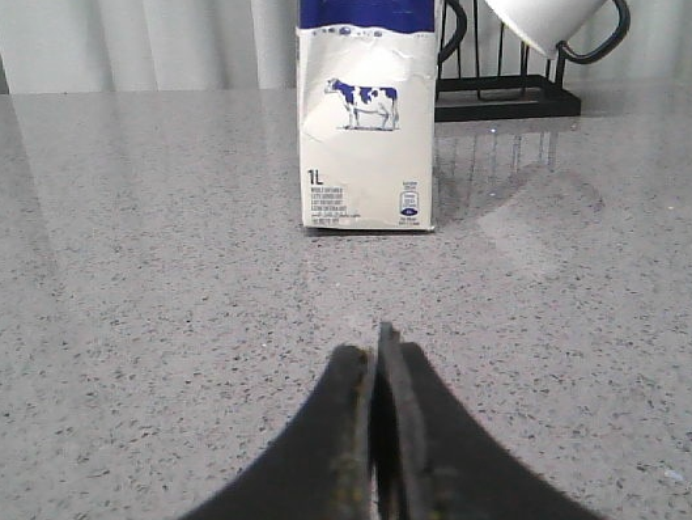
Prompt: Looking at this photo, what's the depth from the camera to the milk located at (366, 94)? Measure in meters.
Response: Roughly 0.331 meters from the viewpoint.

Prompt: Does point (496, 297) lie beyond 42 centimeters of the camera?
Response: No.

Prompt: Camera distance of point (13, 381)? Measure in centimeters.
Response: It's about 26.3 centimeters away.

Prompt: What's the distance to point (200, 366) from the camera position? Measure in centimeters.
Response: Roughly 26.5 centimeters.

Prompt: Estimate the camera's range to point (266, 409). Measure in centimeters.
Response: That's 23.8 centimeters.

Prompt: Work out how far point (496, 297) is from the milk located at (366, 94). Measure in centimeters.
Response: Best guess: 12.4 centimeters.

